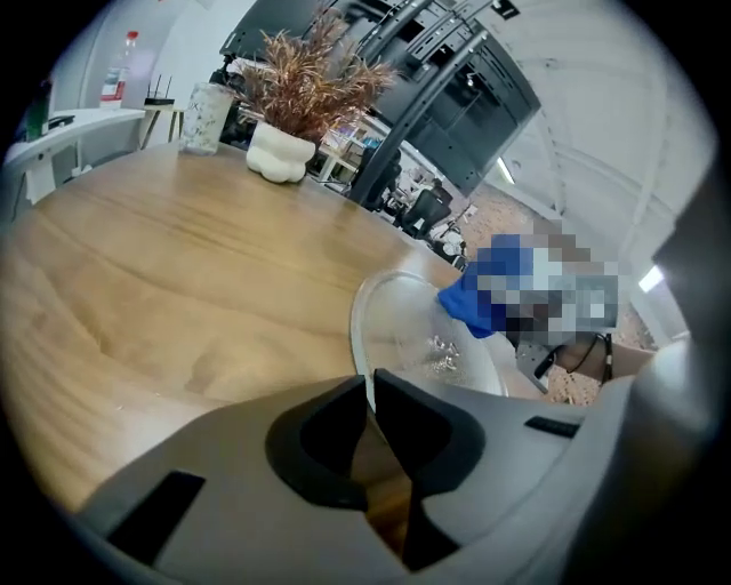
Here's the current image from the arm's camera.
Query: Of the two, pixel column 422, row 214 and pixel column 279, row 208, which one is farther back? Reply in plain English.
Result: When pixel column 422, row 214 and pixel column 279, row 208 are compared by camera distance, the farther is pixel column 422, row 214.
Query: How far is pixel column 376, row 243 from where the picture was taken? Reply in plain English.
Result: The depth of pixel column 376, row 243 is 11.9 inches.
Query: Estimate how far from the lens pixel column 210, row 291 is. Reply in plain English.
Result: The depth at pixel column 210, row 291 is 3.6 inches.
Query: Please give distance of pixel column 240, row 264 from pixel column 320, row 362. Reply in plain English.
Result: distance from pixel column 240, row 264 to pixel column 320, row 362 is roughly 3.9 inches
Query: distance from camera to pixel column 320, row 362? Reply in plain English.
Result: Along the camera's viewing axis, pixel column 320, row 362 is 4.3 inches out.
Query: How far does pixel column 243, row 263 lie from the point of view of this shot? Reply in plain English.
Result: The camera's distance to pixel column 243, row 263 comes out to 4.7 inches.
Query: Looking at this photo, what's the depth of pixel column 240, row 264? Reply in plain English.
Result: The camera is separated from pixel column 240, row 264 by 4.6 inches.
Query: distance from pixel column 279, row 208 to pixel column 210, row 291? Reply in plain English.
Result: Pixel column 210, row 291 lies at a distance from pixel column 279, row 208 of about 6.1 inches.
